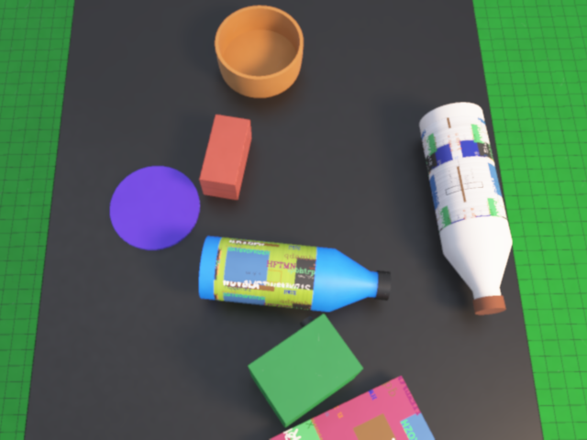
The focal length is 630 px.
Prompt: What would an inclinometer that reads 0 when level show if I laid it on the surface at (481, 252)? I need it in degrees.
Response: 30 deg

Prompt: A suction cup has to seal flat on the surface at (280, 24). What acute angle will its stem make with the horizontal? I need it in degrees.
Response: 2 deg

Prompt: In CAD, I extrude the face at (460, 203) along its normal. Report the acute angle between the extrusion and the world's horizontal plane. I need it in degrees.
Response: 59 deg

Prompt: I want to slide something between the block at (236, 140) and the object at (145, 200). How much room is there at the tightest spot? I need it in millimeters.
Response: 6 mm

